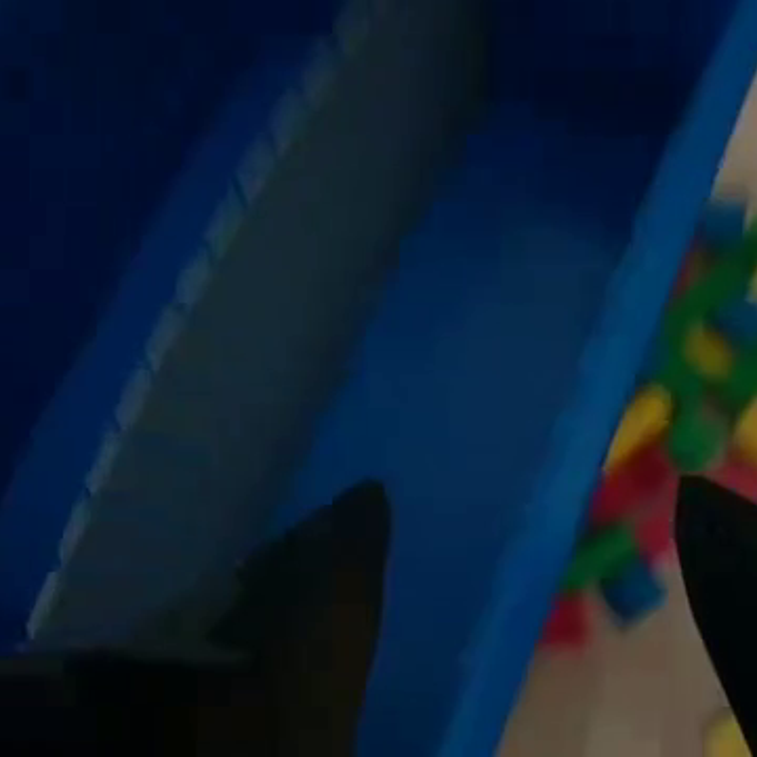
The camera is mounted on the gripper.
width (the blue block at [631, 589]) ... 4 cm
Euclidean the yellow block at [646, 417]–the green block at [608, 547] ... 9 cm
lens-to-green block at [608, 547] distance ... 45 cm
